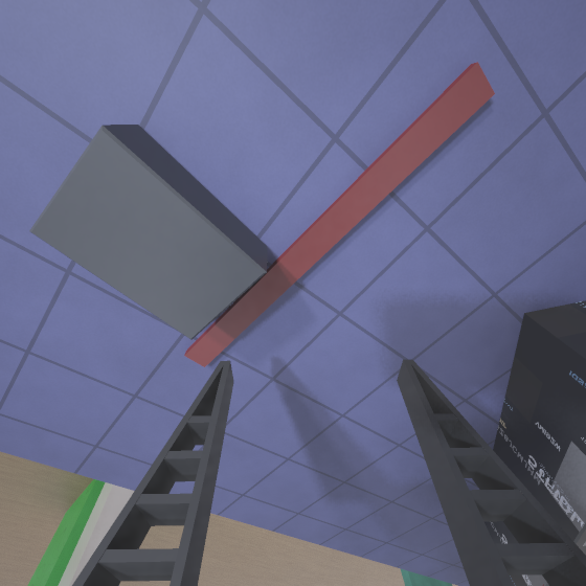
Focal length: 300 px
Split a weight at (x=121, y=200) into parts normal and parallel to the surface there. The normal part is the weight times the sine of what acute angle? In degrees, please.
90
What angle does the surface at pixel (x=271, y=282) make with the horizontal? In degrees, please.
0
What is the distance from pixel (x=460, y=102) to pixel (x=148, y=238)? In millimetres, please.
106
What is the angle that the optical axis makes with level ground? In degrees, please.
60
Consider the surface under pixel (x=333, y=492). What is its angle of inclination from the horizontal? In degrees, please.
0
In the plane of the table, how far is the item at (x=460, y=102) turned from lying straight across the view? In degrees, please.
46
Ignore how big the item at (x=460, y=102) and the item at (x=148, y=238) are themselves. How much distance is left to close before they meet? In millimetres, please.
7
